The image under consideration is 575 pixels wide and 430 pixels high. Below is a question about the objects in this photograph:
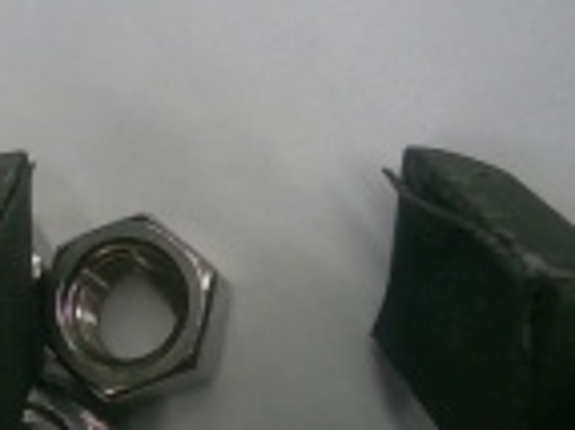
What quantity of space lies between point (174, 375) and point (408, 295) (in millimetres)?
27

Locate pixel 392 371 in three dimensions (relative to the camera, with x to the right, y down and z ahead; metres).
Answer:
(0.012, 0.018, 0.105)

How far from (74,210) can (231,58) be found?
0.03m

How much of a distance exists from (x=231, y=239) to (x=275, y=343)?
0.047 ft

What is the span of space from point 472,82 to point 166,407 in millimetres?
55

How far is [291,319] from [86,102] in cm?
4.1

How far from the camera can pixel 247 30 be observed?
11.9cm

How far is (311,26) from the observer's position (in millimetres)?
119

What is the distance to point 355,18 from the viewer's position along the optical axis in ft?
0.39

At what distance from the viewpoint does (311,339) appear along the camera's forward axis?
107 millimetres

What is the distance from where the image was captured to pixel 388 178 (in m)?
0.11

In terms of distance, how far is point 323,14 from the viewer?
0.12m

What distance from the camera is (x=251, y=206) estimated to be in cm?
11.2

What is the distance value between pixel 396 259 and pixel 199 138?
0.106 feet

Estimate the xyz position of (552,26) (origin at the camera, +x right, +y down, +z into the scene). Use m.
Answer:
(0.032, -0.023, 0.115)

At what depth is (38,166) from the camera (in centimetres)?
11.7

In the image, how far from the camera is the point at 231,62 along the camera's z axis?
11.8 cm

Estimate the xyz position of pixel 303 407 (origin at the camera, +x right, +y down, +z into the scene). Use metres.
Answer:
(0.002, 0.023, 0.105)

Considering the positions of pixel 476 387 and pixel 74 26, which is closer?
pixel 476 387
